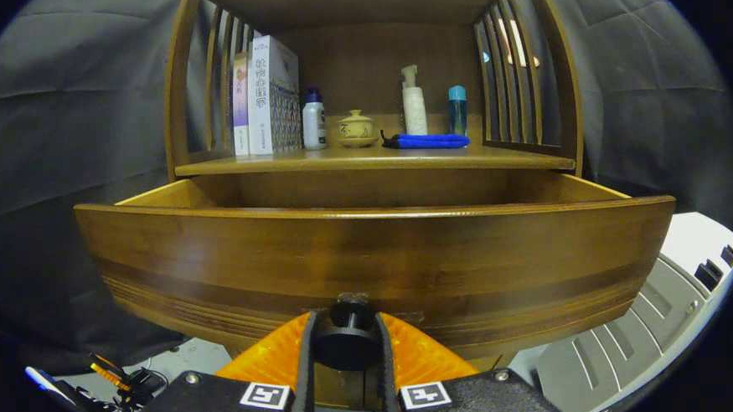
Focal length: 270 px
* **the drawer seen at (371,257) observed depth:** 144 mm
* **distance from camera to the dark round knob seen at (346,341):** 114 mm
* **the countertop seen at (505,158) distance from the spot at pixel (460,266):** 205 mm
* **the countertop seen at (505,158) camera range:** 284 mm
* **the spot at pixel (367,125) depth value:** 488 mm
